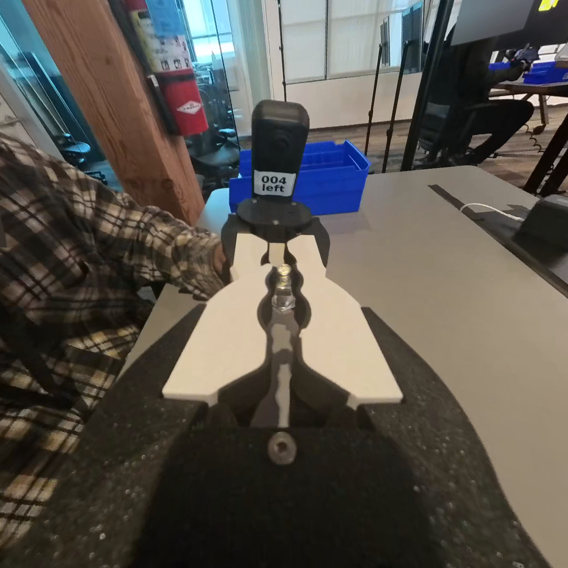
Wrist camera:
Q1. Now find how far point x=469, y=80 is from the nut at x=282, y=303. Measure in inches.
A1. 98.5

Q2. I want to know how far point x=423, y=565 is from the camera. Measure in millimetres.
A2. 36

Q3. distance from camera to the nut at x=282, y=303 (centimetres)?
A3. 15.4

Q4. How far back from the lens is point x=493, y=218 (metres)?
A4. 0.472

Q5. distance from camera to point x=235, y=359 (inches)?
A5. 2.9

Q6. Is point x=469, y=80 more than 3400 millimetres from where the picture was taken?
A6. No

